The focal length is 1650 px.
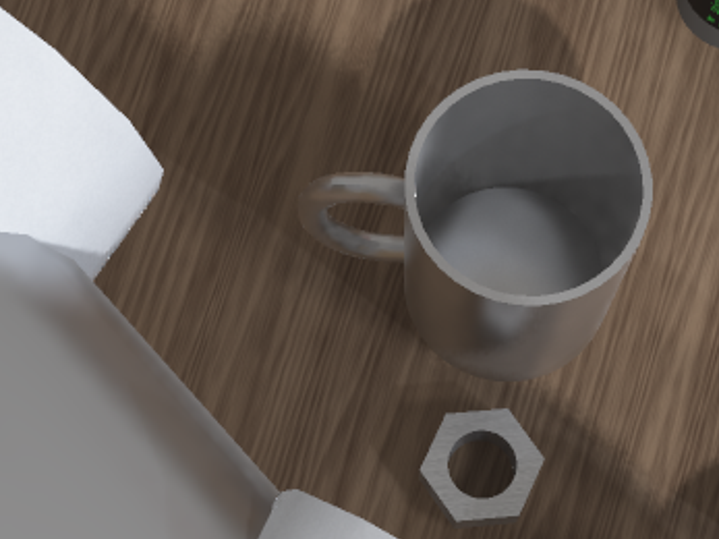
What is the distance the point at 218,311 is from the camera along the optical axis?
0.618m

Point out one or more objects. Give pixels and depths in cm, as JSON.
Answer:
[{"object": "nut", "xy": [492, 432], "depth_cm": 58.3}]

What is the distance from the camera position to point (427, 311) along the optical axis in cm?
57.1

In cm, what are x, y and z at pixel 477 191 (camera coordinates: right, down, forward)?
(4.5, -2.9, 62.5)

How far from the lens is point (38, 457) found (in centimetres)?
29.3

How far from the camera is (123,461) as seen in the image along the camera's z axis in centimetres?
29.5

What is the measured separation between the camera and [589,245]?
61.8cm

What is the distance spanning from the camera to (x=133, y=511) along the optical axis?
0.289 metres

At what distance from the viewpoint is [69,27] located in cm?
65.2

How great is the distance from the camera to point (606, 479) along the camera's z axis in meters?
0.597
